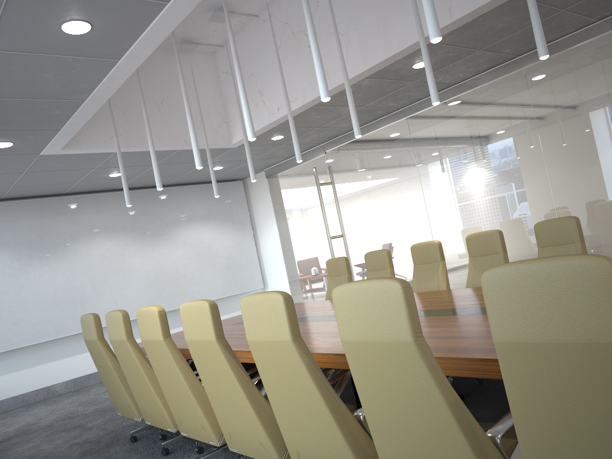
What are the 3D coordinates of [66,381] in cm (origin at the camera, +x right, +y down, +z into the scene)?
(-423, 267, 934)

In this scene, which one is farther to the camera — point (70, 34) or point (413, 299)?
point (70, 34)

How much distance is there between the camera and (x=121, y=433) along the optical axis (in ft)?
19.5

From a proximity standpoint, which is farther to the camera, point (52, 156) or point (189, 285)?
point (189, 285)

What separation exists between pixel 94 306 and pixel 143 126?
3857 mm

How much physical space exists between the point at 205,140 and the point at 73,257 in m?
3.69

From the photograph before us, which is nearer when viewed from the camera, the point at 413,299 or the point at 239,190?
the point at 413,299

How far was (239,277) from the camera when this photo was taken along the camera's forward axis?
1163 centimetres

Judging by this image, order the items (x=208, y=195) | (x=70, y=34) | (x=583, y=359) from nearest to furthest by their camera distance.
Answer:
(x=583, y=359) < (x=70, y=34) < (x=208, y=195)

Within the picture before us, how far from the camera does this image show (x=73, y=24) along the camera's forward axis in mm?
3758

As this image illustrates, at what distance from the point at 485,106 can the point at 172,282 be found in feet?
22.1

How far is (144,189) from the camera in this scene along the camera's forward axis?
10598mm

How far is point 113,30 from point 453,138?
530 centimetres

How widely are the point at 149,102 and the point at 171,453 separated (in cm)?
492

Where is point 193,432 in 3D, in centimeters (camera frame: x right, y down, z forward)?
(-90, 162, 424)

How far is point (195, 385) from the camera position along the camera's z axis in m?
4.00

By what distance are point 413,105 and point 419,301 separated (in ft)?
13.9

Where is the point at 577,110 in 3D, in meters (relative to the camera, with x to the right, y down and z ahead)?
(3.31, -1.45, 6.48)

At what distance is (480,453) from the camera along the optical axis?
2116 millimetres

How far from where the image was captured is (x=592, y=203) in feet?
21.3

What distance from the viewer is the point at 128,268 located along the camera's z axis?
33.3 feet

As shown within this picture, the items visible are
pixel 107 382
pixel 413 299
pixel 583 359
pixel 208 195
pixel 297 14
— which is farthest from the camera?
pixel 208 195

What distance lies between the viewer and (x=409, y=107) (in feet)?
27.4
